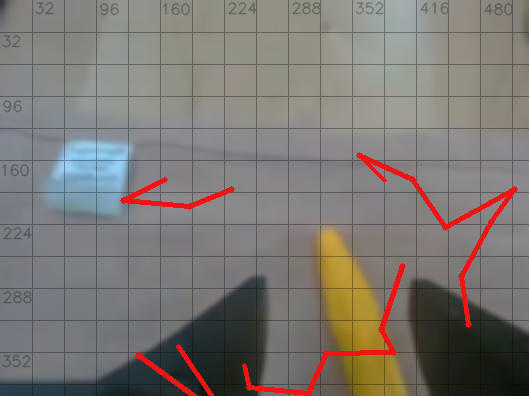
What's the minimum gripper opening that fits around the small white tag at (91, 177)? 0.027 m
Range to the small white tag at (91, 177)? 0.148 m
